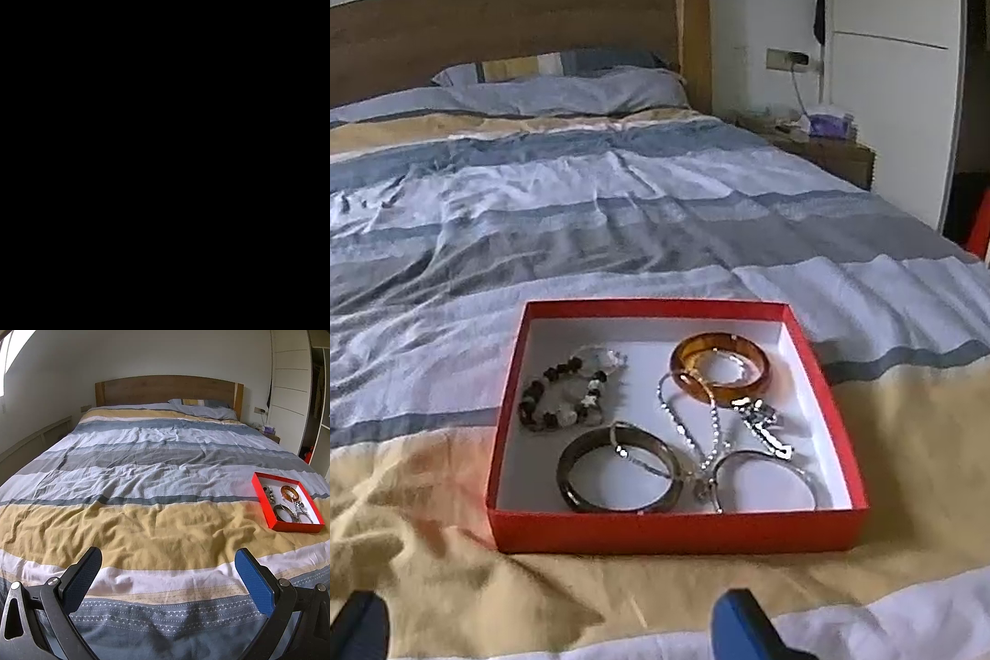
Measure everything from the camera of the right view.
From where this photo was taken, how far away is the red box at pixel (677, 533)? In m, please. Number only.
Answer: 0.270
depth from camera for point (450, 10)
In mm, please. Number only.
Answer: 1583
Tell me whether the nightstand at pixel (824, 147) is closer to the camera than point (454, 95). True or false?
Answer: False
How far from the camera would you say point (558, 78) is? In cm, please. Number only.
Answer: 160.3
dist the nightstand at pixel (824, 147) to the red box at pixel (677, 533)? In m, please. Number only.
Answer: 1.806
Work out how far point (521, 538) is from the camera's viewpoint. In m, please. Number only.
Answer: 0.265
